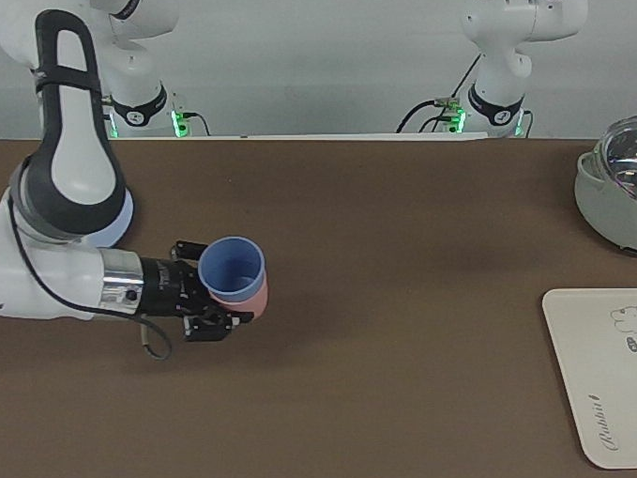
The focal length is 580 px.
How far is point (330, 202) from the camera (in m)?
1.15
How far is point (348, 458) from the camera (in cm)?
86.0
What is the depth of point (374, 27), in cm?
173.7
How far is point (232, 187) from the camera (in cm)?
116.8
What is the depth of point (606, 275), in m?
1.05
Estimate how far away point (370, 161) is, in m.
1.22
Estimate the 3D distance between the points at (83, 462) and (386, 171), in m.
0.77
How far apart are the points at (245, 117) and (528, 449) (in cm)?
148.2
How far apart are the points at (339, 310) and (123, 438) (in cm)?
39.9
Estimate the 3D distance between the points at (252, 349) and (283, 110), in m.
1.20
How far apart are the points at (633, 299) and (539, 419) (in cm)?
30.3
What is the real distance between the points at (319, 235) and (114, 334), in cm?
40.6
